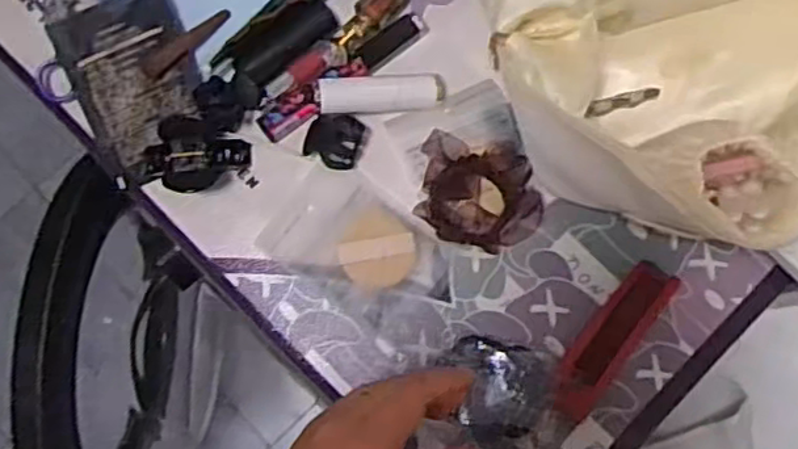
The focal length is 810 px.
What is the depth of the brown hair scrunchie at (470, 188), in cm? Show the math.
Edge pixels: (413, 209), (543, 209)
Physical size ≈ 8.4 cm
Size in pixels = 543 − 413 = 130 px
Depth = focal length × physical size ÷ size in pixels = 810 × 8.4 ÷ 130 = 52.3 cm
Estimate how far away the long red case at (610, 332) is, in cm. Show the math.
Edge pixels: (660, 269), (558, 411)
Physical size ≈ 11.0 cm
Size in pixels = √((660 − 558)² + (411 − 269)²) = 175 px
Depth = focal length × physical size ÷ size in pixels = 810 × 11.0 ÷ 175 = 50.9 cm
